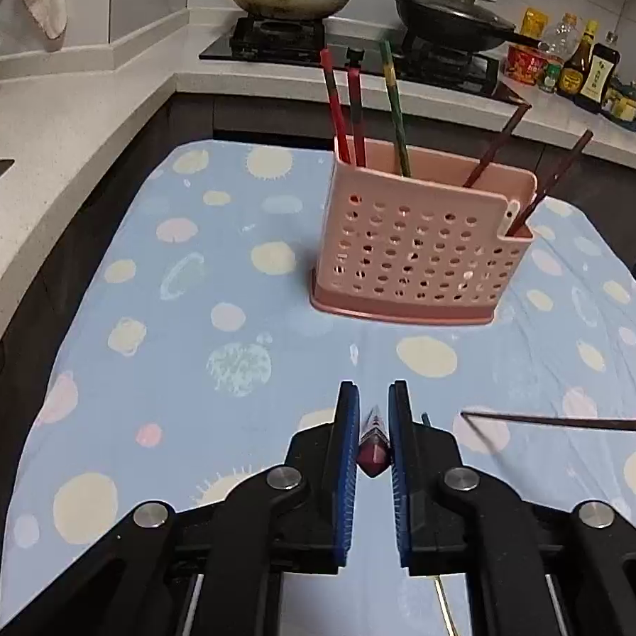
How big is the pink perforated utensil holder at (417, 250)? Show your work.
Real size: about 15.8 cm
Edge pixels: (412, 323), (440, 152)
Size in pixels = sqrt((440 - 412)^2 + (323 - 152)^2) = 173 px
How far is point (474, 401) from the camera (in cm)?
34.9
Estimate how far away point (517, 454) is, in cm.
31.6
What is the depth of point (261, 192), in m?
0.517
